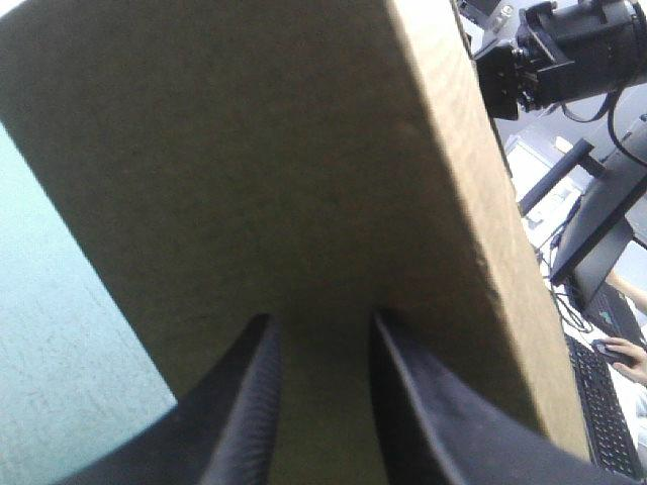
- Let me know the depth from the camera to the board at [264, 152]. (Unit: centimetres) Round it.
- 11 centimeters
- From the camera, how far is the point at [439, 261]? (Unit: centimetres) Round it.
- 11 centimeters
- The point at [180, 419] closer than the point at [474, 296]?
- Yes
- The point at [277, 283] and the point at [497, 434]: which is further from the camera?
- The point at [277, 283]
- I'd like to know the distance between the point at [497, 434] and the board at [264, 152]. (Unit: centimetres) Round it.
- 7 centimeters
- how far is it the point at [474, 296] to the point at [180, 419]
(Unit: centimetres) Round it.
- 7 centimeters
